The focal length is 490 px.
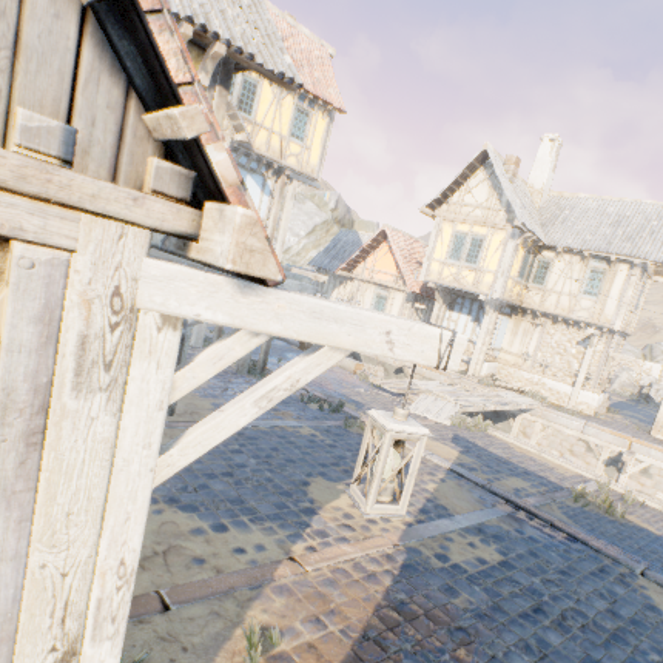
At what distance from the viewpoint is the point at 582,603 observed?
17.7 feet

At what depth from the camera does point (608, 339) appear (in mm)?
21255

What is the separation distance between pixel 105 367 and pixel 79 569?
2.86 ft

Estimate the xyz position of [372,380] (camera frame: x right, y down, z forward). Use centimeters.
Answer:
(134, 157, 1544)

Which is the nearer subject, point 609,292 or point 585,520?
point 585,520

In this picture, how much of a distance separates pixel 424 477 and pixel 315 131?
17.8 metres

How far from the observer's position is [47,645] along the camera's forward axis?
6.74 ft

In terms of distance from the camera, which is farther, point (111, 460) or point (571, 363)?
point (571, 363)

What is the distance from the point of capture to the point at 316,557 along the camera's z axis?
208 inches

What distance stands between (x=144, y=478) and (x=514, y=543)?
619cm

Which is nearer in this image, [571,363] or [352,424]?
[352,424]

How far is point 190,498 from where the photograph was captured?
6.06 meters

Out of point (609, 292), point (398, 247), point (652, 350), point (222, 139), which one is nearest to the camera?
point (222, 139)

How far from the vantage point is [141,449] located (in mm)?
2089

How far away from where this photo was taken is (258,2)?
31.6 ft

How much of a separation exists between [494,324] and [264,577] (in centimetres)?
2026

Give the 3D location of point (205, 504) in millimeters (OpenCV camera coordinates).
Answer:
(-1502, 2121, 5983)

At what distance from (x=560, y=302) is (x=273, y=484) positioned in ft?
64.0

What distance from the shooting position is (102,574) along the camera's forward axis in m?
2.13

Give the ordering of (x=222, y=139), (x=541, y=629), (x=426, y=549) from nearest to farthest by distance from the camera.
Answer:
(x=222, y=139) → (x=541, y=629) → (x=426, y=549)

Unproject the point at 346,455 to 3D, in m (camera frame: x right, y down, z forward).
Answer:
(0.29, 2.27, 8.78)

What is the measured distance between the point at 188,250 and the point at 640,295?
25254 mm

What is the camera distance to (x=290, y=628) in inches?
162
